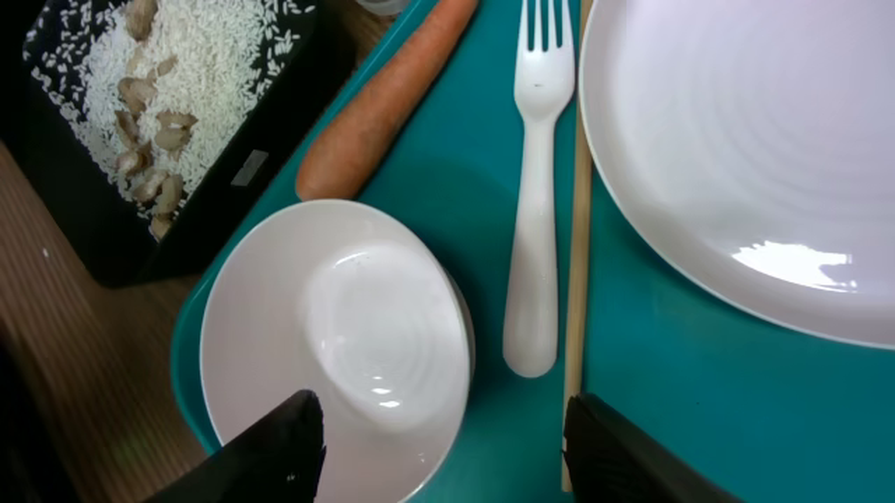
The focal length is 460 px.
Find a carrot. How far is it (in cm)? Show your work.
Location: (353, 144)
Opposite edges: (368, 83), (409, 114)
Apparent size = √((409 - 368)² + (114 - 83)²) = 51 px
True size ≈ 2.3 cm
Distance from the camera = focal length · true size / apparent size = 460 · 2.3 / 51 = 20.7 cm
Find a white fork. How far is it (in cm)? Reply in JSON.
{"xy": [546, 67], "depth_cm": 19.0}
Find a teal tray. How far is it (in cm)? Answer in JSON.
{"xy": [762, 400], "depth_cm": 15.9}
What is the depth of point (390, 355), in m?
0.209
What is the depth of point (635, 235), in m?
0.178
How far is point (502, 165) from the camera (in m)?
0.200
